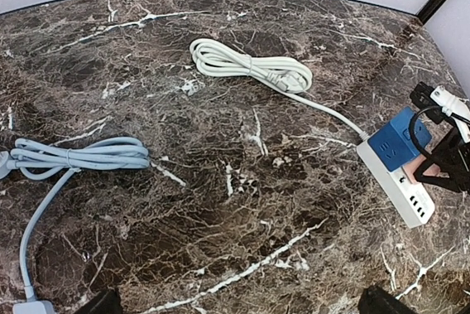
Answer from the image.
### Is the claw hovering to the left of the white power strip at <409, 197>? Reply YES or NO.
YES

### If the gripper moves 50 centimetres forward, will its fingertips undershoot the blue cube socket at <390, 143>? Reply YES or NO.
NO

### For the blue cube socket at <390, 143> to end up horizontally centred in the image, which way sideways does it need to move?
left

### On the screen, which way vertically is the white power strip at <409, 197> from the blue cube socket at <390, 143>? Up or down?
down

